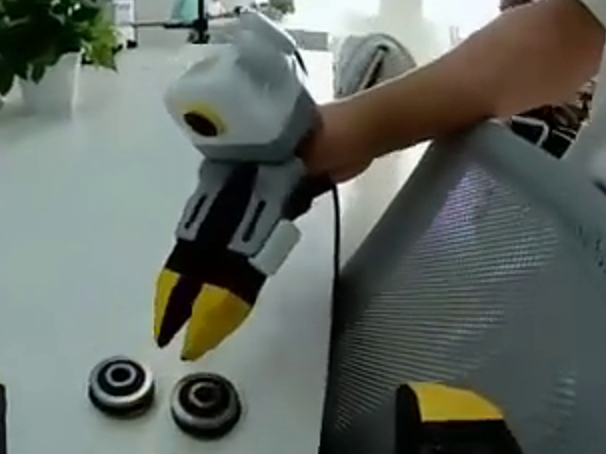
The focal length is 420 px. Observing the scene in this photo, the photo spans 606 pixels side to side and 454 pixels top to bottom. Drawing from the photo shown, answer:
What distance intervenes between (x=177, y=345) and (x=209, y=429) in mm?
87

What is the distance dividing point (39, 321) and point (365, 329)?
0.270m

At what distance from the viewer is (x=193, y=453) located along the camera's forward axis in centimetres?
22.4

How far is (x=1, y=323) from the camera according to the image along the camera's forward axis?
0.275 meters

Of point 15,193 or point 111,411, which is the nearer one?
point 111,411

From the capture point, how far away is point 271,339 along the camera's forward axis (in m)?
0.320

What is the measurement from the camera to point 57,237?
0.392m

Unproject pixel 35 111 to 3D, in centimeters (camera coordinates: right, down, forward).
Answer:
(-58.6, -25.6, 77.3)

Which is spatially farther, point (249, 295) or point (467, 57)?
point (467, 57)

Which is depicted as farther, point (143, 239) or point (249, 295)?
point (143, 239)

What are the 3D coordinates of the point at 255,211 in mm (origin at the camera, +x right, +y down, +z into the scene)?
(-28, -9, 249)

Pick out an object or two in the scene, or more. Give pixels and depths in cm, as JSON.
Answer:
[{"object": "potted plant", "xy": [41, 33], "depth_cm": 64.7}]

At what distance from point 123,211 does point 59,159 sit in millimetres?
217

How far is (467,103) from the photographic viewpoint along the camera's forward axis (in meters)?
0.300

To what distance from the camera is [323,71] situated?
4.538 feet

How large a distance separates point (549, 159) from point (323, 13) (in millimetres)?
5627

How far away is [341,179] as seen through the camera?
1.076ft

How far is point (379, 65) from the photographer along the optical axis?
87.4cm
